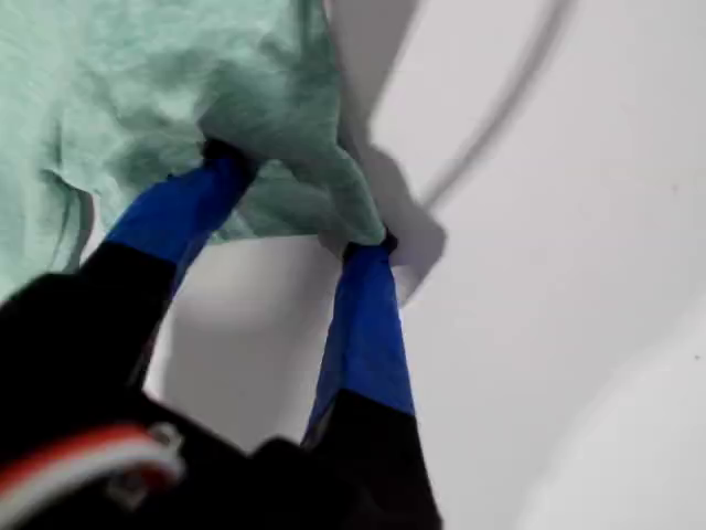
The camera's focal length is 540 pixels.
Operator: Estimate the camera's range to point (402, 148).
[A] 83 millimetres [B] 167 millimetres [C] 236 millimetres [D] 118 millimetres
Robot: B
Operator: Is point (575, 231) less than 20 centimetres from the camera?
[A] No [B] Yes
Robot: B
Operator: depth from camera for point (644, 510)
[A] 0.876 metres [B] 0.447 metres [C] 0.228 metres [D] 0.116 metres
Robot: C
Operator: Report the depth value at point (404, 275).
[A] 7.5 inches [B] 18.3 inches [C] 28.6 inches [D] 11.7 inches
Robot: A
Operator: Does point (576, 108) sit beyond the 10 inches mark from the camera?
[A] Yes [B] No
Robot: B
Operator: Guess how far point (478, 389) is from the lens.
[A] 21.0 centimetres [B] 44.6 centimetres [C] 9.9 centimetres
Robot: A
